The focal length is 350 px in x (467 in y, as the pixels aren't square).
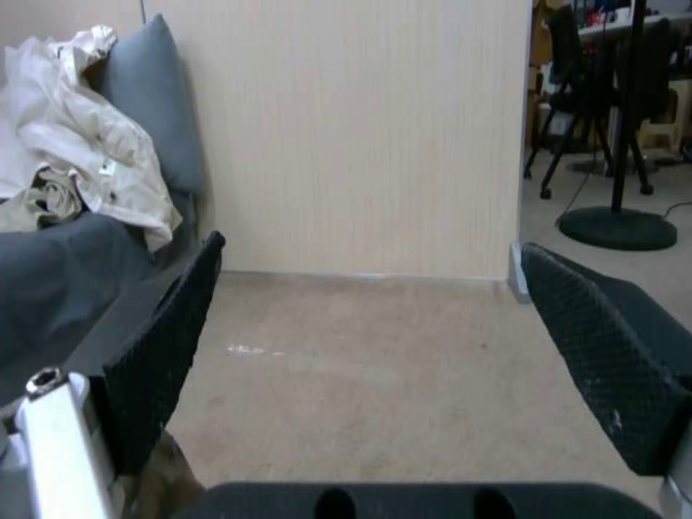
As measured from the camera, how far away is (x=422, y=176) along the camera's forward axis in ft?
3.768

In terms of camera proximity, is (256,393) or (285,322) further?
(285,322)

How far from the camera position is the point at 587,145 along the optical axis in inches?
111.48

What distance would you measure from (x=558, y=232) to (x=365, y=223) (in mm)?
888

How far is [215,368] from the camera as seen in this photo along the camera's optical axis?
901mm

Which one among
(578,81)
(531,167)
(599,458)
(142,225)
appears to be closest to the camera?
(599,458)

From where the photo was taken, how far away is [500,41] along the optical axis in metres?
1.015

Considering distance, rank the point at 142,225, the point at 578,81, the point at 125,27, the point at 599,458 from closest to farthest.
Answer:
the point at 599,458 → the point at 142,225 → the point at 125,27 → the point at 578,81

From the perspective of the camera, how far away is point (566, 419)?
0.677 metres

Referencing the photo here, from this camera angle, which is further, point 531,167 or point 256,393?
point 531,167

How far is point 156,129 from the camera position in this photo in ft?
3.821

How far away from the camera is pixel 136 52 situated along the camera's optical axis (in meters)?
1.125

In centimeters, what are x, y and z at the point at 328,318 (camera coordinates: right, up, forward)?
(-6.0, -13.6, 106.5)

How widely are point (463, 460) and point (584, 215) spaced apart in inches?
51.42

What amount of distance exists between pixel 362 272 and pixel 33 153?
3.467 ft

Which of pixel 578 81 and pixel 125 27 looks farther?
pixel 578 81

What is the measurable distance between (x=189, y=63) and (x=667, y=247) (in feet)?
5.951

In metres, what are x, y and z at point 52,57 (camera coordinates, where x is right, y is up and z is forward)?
(-0.994, 0.505, 1.167)

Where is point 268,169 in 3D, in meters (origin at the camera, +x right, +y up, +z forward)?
(-0.285, 0.237, 1.259)

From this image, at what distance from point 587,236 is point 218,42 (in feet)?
4.869

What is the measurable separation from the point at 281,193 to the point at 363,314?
464mm

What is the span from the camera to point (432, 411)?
725 millimetres

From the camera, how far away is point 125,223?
1.026m
